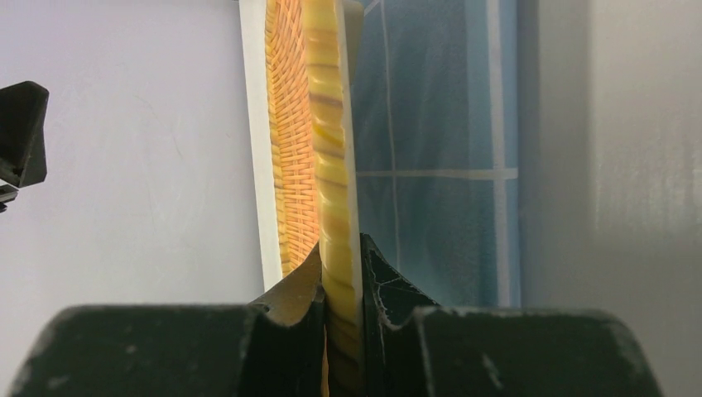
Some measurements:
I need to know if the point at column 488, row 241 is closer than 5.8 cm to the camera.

No

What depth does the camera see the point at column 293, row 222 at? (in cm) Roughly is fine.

24 cm

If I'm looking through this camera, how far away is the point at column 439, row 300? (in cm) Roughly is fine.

14 cm

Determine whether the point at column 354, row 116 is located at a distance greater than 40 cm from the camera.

No

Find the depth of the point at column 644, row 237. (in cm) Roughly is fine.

7 cm

